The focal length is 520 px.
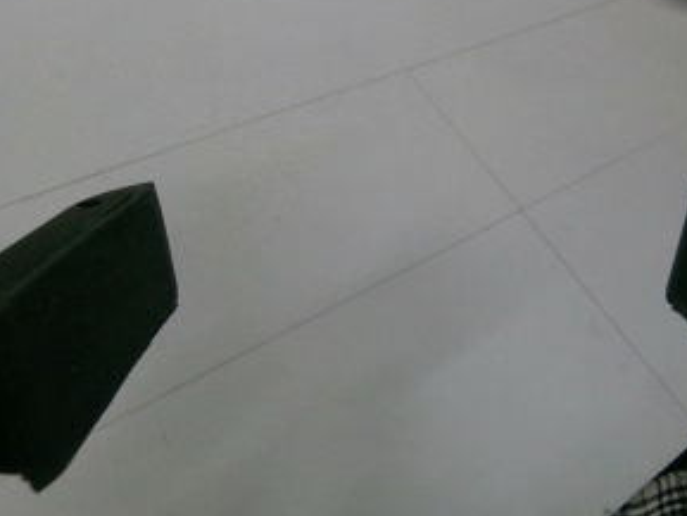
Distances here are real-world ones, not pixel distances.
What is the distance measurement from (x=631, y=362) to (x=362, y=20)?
0.207 metres

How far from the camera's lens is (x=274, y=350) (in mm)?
181

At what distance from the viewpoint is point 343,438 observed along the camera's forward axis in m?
0.169

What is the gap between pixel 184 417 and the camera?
16.9cm

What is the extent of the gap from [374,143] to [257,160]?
51mm

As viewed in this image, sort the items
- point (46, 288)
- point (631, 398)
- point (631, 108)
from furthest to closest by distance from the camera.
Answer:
point (631, 108) → point (631, 398) → point (46, 288)

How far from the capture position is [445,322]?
0.628 ft

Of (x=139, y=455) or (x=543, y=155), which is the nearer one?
(x=139, y=455)

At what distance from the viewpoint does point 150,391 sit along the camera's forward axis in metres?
0.172

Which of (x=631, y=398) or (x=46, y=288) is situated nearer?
(x=46, y=288)

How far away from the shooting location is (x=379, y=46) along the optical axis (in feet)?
0.847

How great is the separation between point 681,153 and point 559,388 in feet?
0.481

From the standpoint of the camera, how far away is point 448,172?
8.84 inches

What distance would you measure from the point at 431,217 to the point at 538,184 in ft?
0.182

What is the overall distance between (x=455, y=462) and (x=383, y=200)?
0.342 ft

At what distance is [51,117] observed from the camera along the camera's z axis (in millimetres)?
219

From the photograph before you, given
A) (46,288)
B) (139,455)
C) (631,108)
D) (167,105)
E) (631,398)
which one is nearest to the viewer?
(46,288)

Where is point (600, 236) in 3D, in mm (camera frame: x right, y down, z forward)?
(112, -9, 216)

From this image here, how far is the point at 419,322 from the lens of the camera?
0.191 m

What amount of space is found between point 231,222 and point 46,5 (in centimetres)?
14.8

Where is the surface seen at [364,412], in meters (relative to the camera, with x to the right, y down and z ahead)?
(0.008, 0.052, 0.174)

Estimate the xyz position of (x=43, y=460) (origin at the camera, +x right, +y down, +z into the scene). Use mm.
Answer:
(-36, 24, 65)

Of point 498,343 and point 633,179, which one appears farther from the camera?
point 633,179
